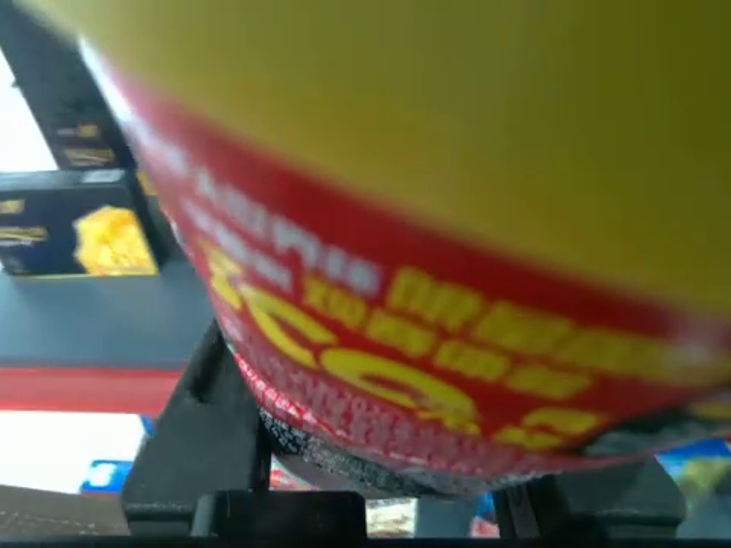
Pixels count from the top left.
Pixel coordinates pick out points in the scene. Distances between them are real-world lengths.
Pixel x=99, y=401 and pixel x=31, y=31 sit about 36.8 centimeters from each other.
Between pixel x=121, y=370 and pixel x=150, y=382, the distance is 2.6 centimeters.
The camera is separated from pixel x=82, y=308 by 43.8 centimeters.
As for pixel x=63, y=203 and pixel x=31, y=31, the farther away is pixel x=31, y=31.
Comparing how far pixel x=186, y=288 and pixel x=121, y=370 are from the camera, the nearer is pixel x=121, y=370.
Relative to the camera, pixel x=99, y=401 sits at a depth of 40.5 centimeters.
